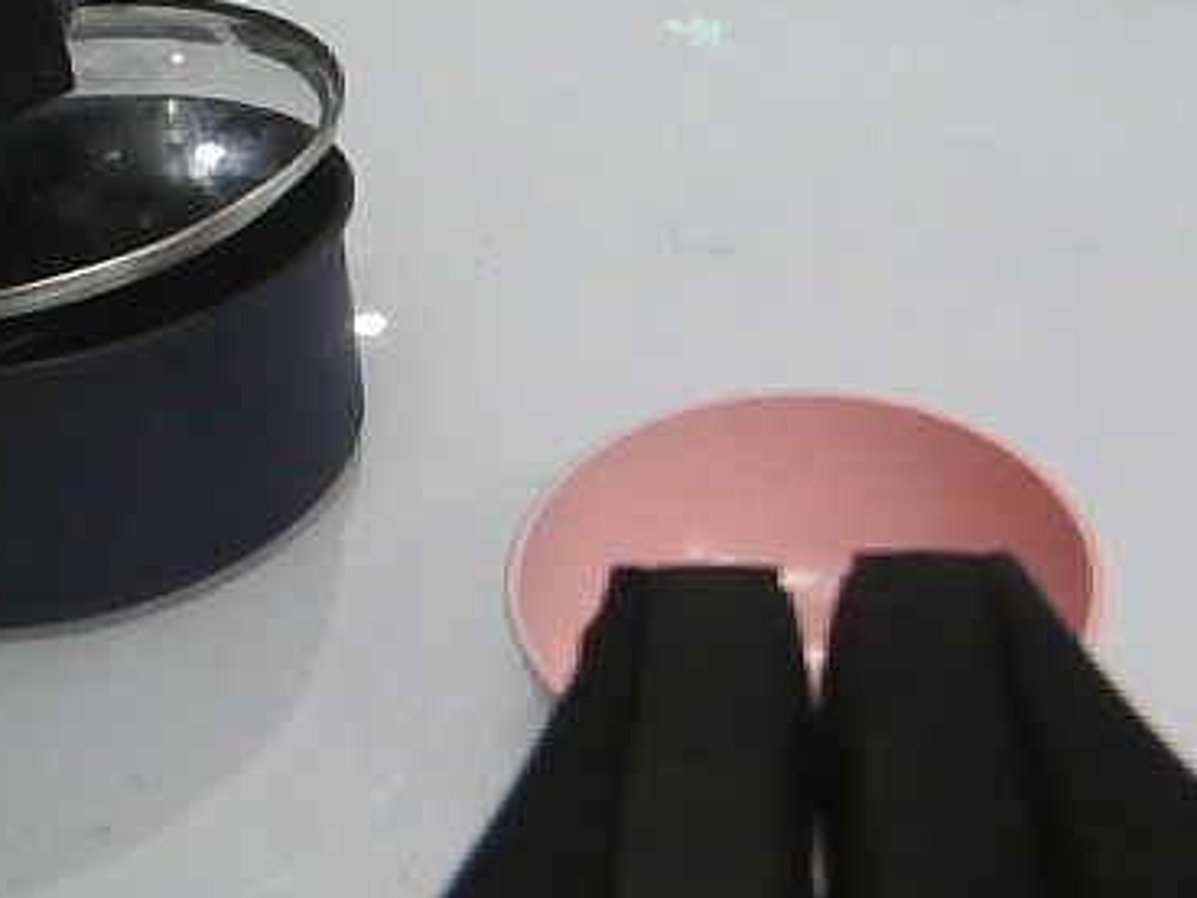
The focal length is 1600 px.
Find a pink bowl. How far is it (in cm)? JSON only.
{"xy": [798, 483], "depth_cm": 42.9}
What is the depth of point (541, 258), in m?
0.613
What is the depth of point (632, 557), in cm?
40.7
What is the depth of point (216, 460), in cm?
43.1
